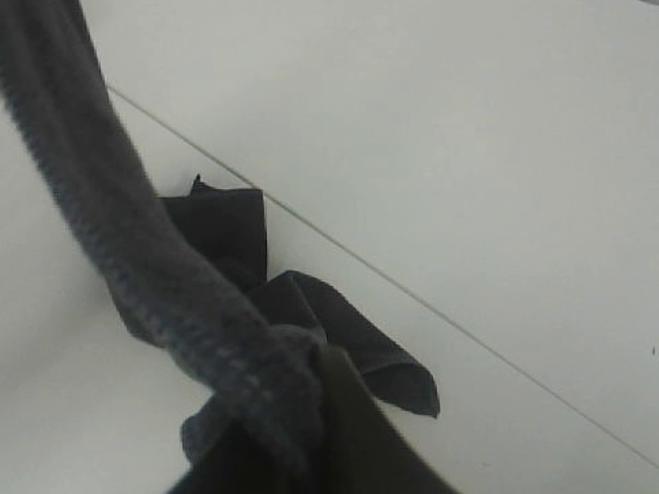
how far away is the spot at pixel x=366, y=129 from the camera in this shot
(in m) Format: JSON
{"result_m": 0.671}
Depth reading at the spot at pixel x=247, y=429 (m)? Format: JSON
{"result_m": 0.089}
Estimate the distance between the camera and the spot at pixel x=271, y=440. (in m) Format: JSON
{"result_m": 0.086}
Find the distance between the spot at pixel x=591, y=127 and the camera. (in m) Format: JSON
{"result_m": 0.747}
